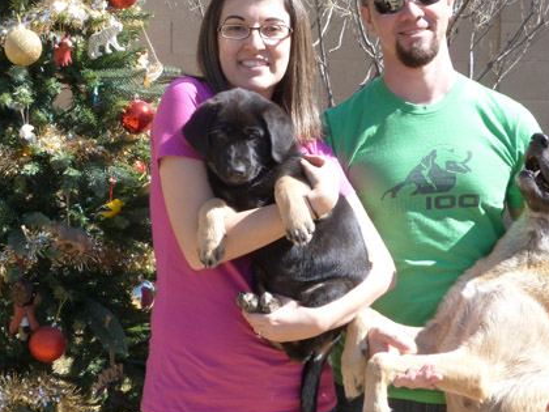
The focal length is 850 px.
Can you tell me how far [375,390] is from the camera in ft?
8.10

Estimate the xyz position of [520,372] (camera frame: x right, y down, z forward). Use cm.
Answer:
(75, 51, 270)

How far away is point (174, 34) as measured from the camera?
25.5 ft

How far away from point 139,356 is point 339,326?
3.52 feet

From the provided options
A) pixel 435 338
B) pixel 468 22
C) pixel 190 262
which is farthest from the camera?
pixel 468 22

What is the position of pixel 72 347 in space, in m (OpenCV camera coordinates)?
(-0.77, 0.54, 3.23)

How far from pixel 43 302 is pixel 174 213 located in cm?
111

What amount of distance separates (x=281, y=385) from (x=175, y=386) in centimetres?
30

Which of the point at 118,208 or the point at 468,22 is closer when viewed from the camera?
the point at 118,208

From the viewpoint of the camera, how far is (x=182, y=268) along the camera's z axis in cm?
239

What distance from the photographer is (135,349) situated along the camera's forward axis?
3.29m

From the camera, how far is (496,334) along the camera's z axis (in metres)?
2.68

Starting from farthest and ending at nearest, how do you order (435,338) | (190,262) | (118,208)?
(118,208) → (435,338) → (190,262)

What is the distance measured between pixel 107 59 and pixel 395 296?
4.78ft

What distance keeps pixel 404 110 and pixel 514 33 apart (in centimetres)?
496

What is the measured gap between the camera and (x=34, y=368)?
3147mm

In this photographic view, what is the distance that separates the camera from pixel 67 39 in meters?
3.09

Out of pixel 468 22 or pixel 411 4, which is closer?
pixel 411 4

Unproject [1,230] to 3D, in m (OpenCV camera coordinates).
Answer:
(-0.98, 0.09, 3.02)

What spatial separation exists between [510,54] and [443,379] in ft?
16.8

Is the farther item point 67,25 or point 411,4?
point 67,25

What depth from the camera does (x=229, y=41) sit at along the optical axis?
2.44 meters

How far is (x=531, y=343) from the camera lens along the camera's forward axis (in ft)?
8.90
